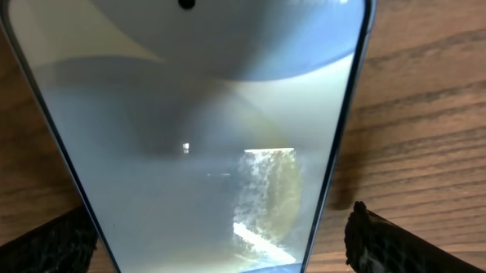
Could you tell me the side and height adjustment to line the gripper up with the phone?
Just 1 cm left and 6 cm up.
